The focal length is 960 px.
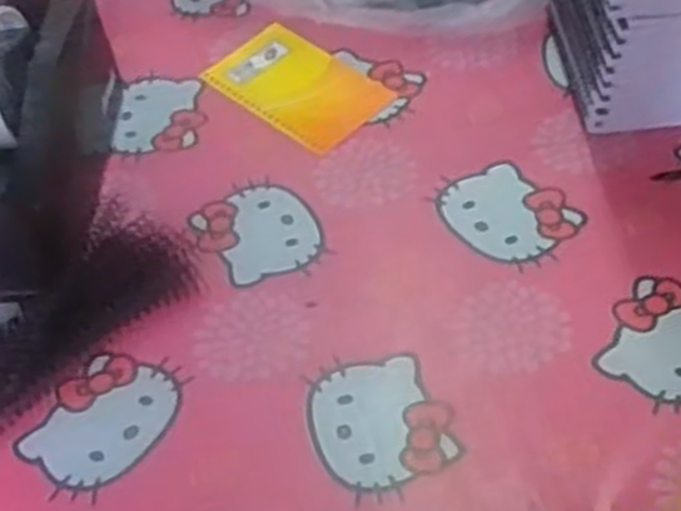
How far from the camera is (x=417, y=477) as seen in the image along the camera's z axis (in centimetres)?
49.8

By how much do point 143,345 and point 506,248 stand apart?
0.741ft

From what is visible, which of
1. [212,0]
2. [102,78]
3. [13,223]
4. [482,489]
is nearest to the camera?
[482,489]

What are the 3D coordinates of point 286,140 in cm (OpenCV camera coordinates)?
(-3.8, -7.9, 67.1)

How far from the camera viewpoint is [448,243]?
0.597 metres

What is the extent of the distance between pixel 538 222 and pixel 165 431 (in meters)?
0.259

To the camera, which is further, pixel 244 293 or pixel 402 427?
pixel 244 293

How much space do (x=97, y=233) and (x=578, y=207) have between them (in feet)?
0.999

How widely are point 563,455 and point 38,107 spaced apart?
1.218 ft

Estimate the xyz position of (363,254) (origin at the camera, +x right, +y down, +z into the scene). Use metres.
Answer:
(0.014, 0.000, 0.598)

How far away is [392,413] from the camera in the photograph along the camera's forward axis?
0.523 m

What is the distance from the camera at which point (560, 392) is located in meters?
0.524

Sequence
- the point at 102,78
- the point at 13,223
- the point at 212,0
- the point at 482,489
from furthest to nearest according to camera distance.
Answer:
the point at 212,0 → the point at 102,78 → the point at 13,223 → the point at 482,489

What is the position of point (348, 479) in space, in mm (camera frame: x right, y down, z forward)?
(4, 116, 499)

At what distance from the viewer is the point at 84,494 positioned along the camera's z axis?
0.509 m

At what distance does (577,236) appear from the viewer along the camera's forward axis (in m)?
0.590

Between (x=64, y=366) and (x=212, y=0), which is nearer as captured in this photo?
(x=64, y=366)

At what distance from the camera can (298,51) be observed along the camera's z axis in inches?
28.86

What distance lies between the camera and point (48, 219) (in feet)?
1.889

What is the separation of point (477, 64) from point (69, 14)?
0.285m

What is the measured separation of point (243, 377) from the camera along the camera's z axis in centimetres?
54.8

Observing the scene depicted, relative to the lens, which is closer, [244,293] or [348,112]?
[244,293]

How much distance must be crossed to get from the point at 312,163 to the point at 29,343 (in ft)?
0.712
